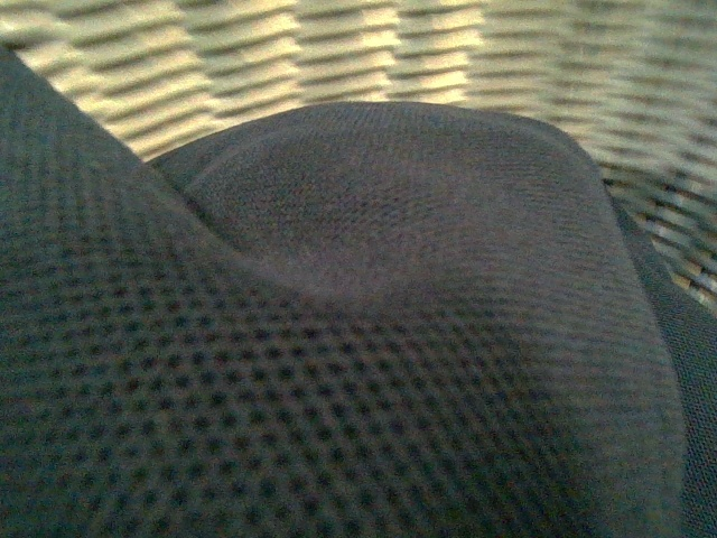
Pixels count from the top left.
Input: Looking at this photo, what's the depth of the point at (x=251, y=173)?
Output: 7.5 cm.
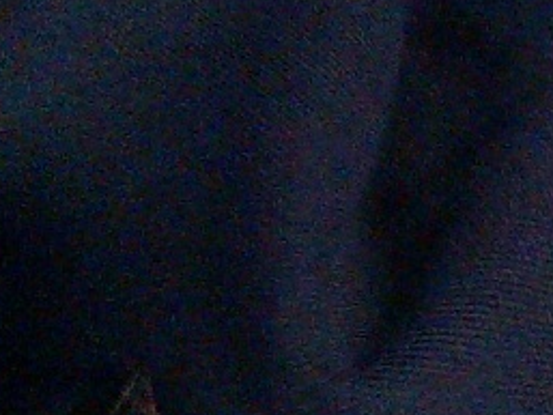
Input: Looking at this photo, what's the depth of the point at (x=465, y=388)?
Output: 10.5 cm.
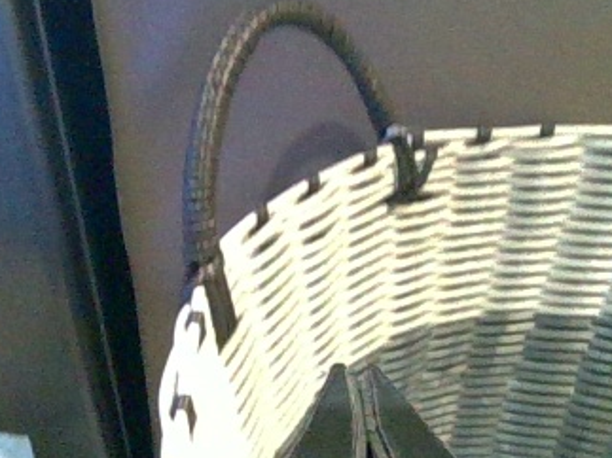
Input: Looking at this photo, what's the depth of the point at (x=46, y=69)?
Output: 38.4 cm.
